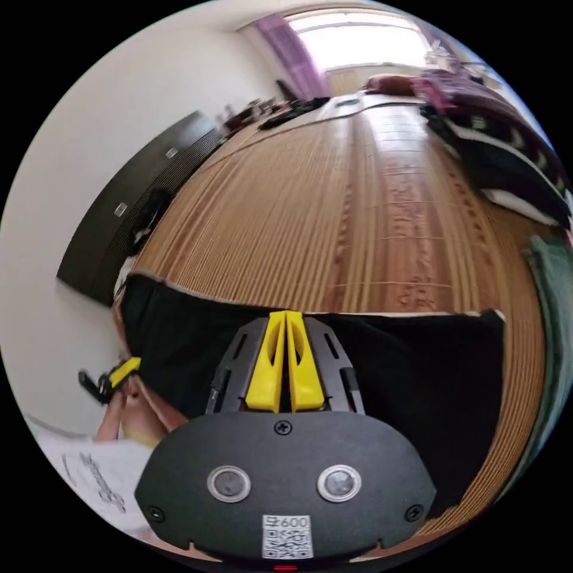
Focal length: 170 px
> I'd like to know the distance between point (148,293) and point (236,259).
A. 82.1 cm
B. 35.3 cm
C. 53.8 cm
C. 53.8 cm
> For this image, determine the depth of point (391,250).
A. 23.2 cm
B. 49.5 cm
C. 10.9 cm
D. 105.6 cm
A. 23.2 cm
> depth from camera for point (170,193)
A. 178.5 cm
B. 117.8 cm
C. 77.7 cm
B. 117.8 cm
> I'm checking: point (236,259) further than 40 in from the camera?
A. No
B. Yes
A. No
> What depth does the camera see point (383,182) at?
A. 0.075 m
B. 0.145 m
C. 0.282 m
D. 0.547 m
C. 0.282 m
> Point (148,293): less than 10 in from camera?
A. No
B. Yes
A. No
